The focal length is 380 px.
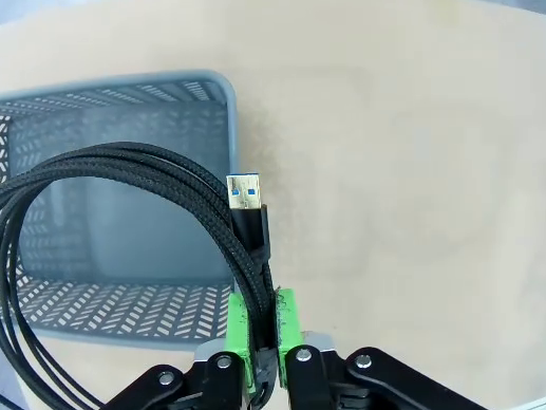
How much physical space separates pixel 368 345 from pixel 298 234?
17.4 cm

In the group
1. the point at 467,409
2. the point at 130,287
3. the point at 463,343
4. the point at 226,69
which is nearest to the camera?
the point at 467,409

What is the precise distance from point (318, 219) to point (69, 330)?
287mm

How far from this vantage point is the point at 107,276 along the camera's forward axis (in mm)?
434

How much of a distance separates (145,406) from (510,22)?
55.7cm

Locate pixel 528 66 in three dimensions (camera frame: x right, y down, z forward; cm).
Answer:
(34.9, -18.6, 41.5)

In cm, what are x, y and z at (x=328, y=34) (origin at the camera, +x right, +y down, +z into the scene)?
(6.3, -18.6, 38.9)

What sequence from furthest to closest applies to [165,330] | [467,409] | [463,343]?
[463,343] > [165,330] > [467,409]

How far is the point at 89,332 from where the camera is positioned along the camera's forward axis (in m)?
0.321

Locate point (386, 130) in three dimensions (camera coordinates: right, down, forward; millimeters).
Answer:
(127, -83, 412)

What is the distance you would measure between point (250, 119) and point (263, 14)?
0.119 meters

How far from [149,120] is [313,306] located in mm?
285

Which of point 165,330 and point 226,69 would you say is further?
point 226,69

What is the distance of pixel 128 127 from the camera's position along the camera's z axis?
0.410 meters

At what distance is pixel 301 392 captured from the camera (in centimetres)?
8.9

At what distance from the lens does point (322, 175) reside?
1.366 feet

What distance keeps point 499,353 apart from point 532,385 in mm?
147

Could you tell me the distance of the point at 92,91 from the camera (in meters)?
0.312

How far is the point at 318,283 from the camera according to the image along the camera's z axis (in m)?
0.432

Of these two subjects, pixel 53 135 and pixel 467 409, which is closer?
pixel 467 409

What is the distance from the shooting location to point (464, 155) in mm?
424

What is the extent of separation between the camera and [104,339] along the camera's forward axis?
1.039 ft
